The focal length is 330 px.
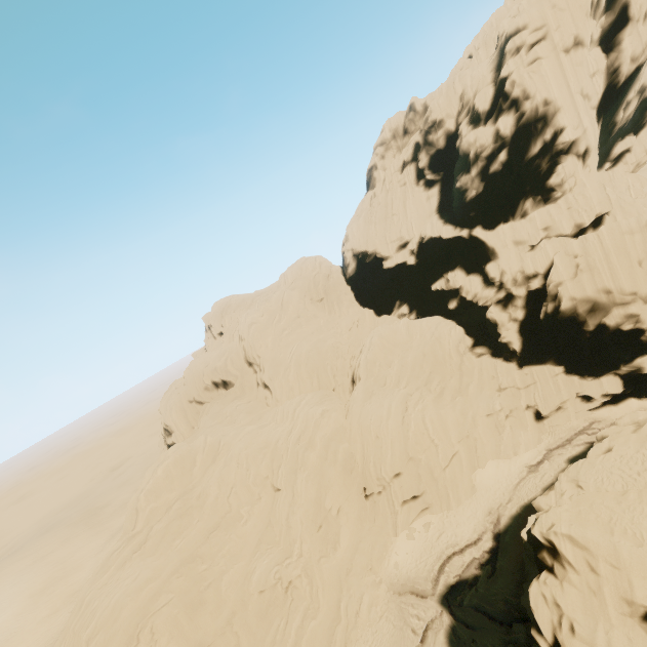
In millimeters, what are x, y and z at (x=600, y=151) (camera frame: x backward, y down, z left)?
(-37667, -19675, -31590)

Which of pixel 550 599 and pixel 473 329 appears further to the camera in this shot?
pixel 473 329

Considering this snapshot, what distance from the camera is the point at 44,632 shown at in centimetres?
3810

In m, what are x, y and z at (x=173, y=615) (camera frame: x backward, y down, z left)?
(-23.54, 21.01, 10.79)

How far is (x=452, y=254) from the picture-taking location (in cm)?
4209

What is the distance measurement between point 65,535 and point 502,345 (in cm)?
7675

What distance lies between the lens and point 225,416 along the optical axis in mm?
42813

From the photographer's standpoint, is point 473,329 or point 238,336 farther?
point 238,336

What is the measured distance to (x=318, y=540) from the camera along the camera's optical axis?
93.4 ft

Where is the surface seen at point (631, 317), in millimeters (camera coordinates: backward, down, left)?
(-29289, -537, -27265)

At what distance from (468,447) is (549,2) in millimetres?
40971

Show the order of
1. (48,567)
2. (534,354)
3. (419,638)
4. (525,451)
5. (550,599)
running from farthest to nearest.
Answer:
(48,567)
(534,354)
(525,451)
(419,638)
(550,599)

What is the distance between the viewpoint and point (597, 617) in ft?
40.7

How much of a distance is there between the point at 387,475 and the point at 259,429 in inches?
569

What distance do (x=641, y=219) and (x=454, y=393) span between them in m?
22.4

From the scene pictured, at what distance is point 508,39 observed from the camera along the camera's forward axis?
104 ft

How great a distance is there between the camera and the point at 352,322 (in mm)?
50965

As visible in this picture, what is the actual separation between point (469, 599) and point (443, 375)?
2031 centimetres

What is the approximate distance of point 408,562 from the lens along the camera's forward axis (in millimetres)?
28179

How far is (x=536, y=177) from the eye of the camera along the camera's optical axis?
32.9 metres

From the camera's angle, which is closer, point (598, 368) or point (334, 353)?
point (598, 368)

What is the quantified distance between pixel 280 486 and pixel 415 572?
13319mm

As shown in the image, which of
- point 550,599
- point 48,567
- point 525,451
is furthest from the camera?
point 48,567
